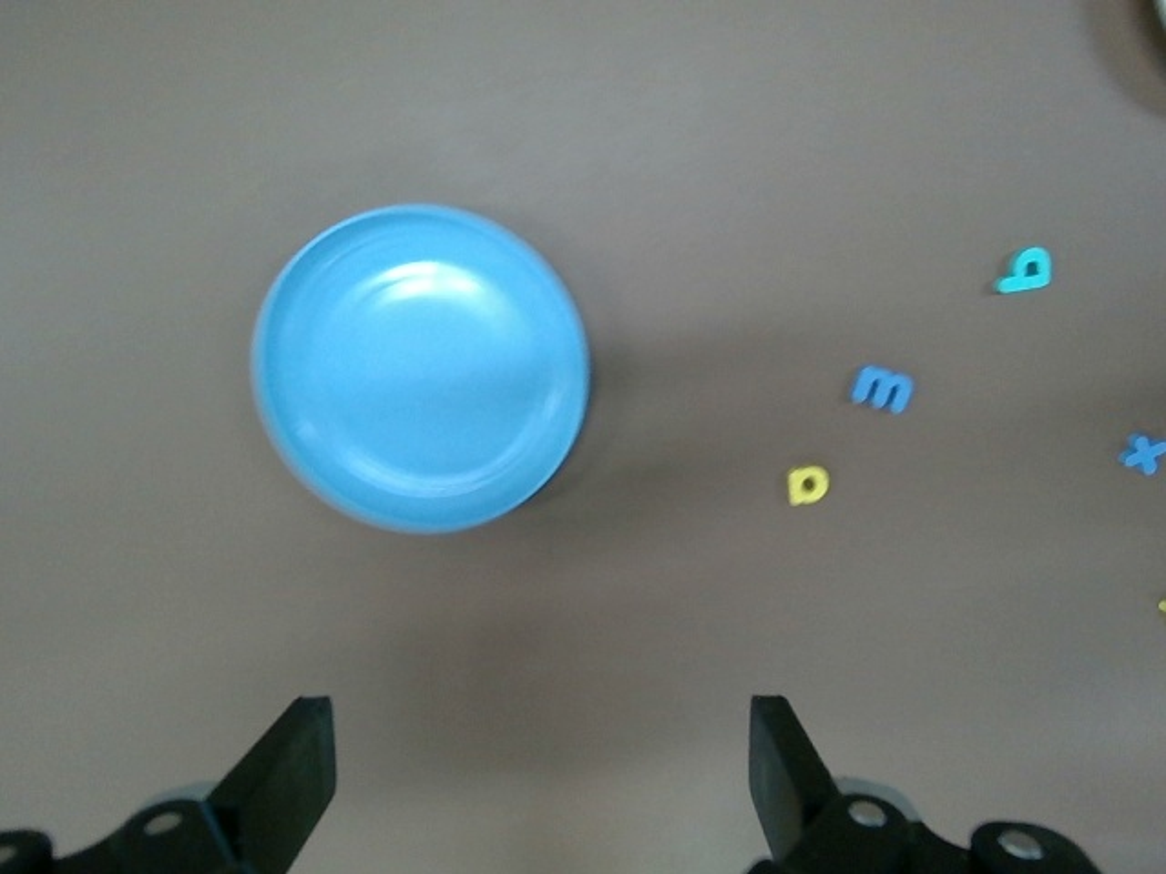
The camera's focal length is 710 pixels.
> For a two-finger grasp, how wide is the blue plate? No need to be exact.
20 cm
